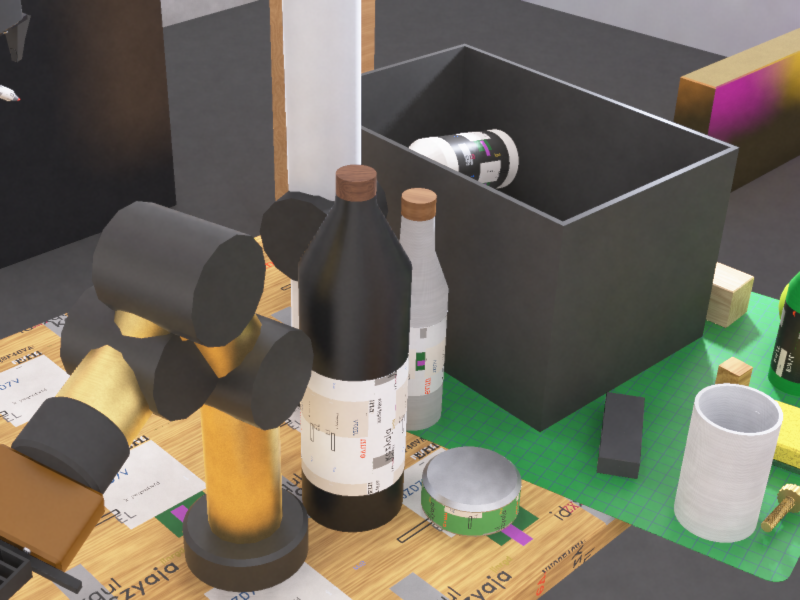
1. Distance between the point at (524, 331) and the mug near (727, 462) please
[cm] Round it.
22 centimeters
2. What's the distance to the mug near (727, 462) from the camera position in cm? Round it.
95 centimeters
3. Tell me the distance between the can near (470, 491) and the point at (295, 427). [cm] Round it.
20 centimeters
